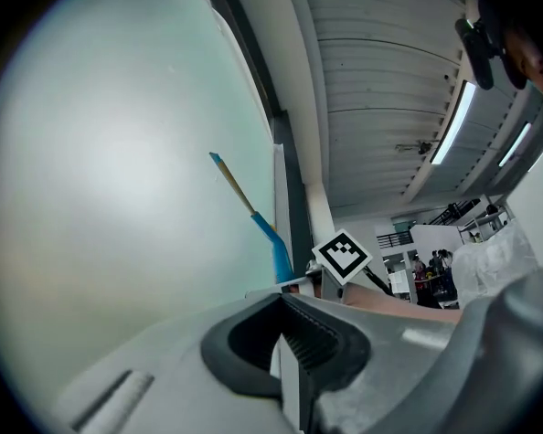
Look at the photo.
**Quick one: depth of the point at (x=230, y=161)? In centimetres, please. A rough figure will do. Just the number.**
26

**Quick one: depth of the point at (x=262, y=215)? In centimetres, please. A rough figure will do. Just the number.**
38

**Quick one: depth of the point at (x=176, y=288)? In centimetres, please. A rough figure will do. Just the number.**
11

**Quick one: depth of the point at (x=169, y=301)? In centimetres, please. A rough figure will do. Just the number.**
10

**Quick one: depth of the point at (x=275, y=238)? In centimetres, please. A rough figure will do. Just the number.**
26

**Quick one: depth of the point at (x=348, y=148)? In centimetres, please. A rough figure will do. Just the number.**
155

